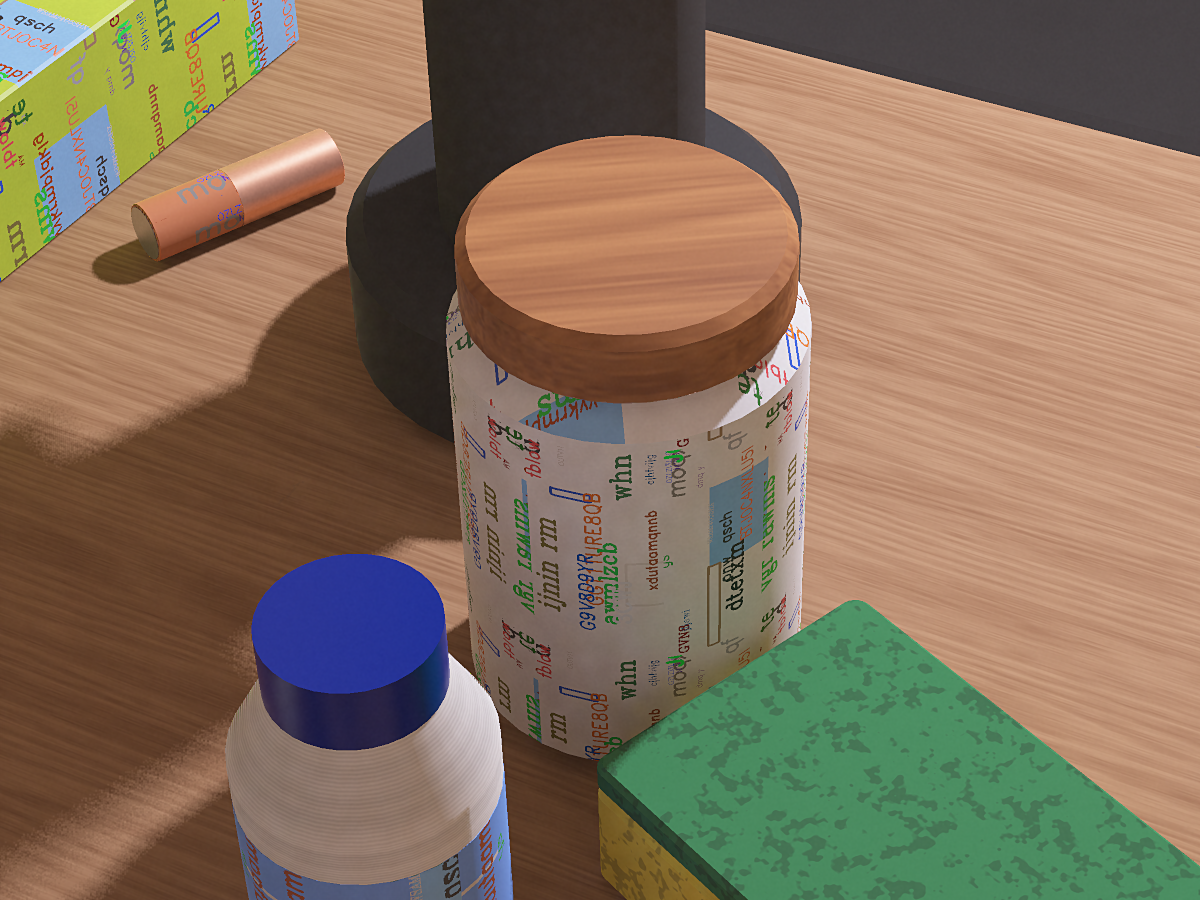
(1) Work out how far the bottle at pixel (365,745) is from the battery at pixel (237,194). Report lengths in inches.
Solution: 9.6 in
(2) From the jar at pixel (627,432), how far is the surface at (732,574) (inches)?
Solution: 1.7 in
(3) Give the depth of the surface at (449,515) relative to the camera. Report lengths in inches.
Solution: 22.4 in
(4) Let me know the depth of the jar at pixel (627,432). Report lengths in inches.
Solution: 18.0 in
